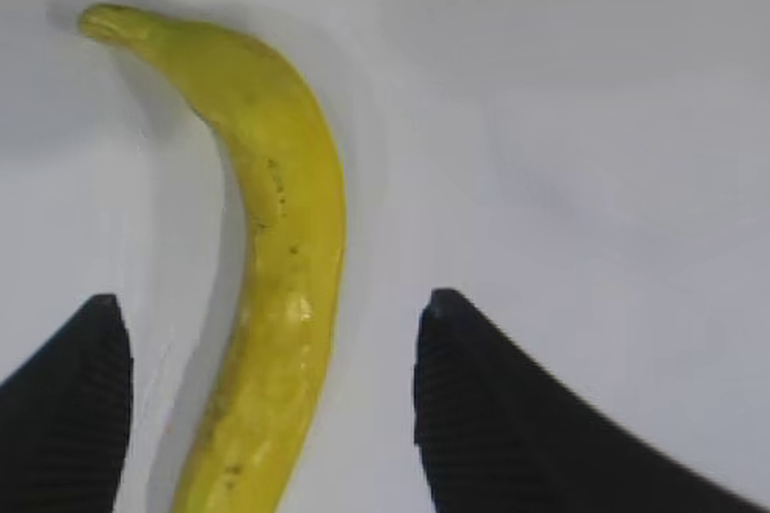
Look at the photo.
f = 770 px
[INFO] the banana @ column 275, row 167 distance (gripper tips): 12.0 centimetres.
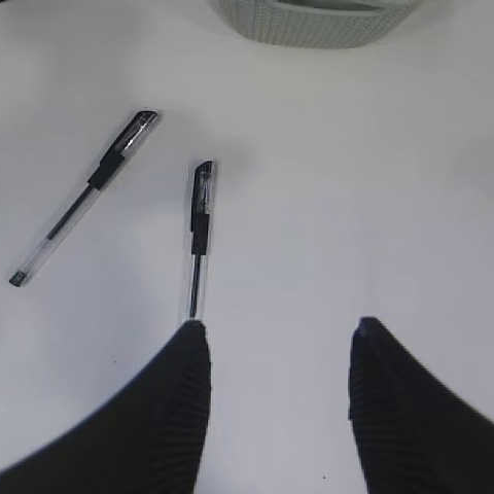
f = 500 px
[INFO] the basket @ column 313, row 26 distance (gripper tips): 26.4 centimetres.
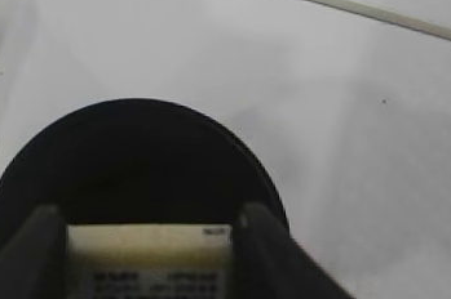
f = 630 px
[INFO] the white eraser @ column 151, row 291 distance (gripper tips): 1.5 centimetres.
